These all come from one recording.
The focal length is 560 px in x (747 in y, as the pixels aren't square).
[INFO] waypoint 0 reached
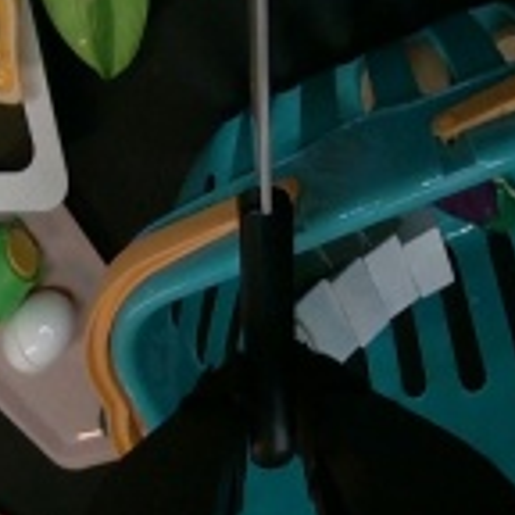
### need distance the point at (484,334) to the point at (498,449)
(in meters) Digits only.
0.054

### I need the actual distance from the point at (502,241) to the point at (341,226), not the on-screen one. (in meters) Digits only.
0.204

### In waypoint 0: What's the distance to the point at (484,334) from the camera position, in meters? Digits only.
0.339

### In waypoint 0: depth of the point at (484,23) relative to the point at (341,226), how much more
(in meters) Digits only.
0.073

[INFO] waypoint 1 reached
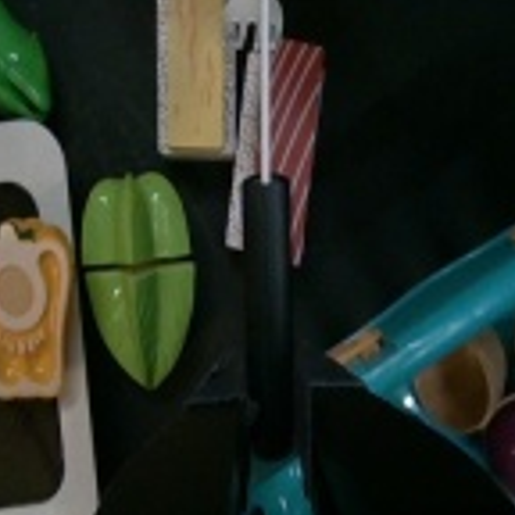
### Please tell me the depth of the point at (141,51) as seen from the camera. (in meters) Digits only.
0.294

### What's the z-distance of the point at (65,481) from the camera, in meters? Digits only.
0.262

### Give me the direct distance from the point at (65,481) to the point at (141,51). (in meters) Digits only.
0.166

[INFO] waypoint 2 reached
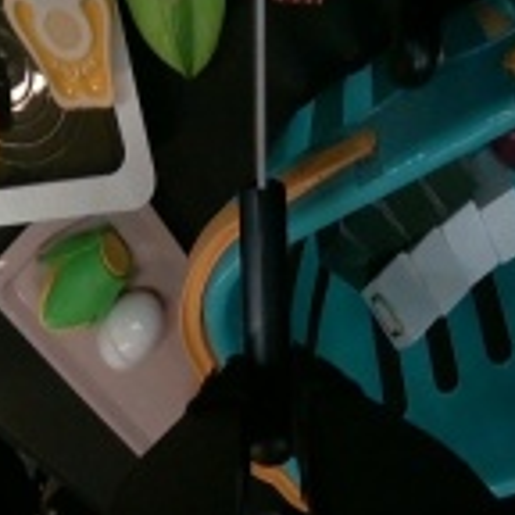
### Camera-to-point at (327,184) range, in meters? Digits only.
0.220

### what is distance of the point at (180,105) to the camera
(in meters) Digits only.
0.352

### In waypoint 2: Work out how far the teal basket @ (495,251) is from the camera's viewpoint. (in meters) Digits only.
0.341

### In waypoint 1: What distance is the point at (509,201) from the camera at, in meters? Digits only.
0.304

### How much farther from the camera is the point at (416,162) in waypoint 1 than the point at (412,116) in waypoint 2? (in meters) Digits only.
0.088

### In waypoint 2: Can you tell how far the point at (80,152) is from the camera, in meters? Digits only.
0.332

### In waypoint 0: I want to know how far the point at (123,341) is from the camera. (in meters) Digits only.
0.230

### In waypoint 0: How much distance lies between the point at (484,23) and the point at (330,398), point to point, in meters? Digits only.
0.207

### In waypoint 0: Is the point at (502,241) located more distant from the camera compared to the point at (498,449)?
Yes

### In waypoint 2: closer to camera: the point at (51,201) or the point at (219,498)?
point at (219,498)

